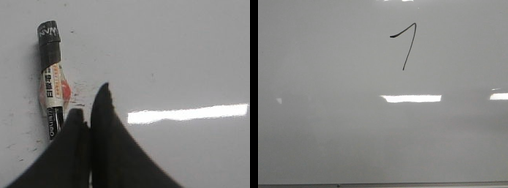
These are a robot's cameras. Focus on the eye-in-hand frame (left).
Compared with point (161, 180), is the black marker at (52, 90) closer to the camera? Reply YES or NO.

NO.

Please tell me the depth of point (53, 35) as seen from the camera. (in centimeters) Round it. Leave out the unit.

32

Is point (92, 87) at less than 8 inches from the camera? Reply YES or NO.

NO.

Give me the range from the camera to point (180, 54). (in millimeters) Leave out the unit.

356

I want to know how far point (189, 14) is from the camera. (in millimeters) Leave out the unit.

362

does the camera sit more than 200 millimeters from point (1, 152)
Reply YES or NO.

YES.

